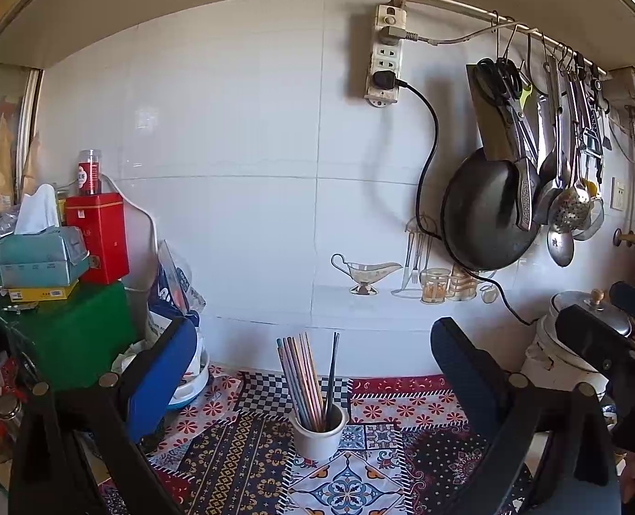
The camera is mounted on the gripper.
<question>The red tin at pixel 99,238 — depth (millimeters)? Just the number.</question>
<answer>448</answer>
<question>Estimate the camera's range to the patterned cloth at pixel 240,459. Use millimeters. Just the number.</question>
<answer>402</answer>
<question>What's the distance from my viewpoint to the spot at pixel 444,272 (millimeters)? Just the number.</question>
<answer>520</answer>
<question>Guess how far the small white cup at pixel 317,438 is from the lens. Use millimeters. Just the number.</question>
<answer>386</answer>
<question>The red tin at pixel 99,238 is how far from the spot at pixel 399,129 (millimeters)? Just the number.</question>
<answer>617</answer>
<question>Can you tell how far the spot at pixel 399,129 is from the camera (millimeters)? Just the number.</question>
<answer>448</answer>
